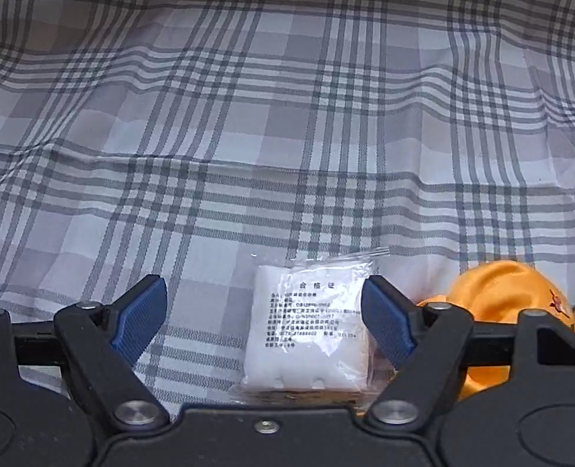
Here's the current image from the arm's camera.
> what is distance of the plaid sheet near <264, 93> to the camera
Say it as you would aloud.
Twenty-seven centimetres.
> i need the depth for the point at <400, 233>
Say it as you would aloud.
Twenty-two centimetres.
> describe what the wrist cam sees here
A black gripper with two open fingers comes in from the bottom edge, over a rumpled grey and white plaid cloth. Between the fingers is a small white square packet in clear wrap, with dark Chinese text printed on it. A rounded orange-yellow object sits at the lower right, partly hidden by the right finger.
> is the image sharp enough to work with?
Mostly yes, the cloth pattern is clear, though the small print on the packet is hard to read.
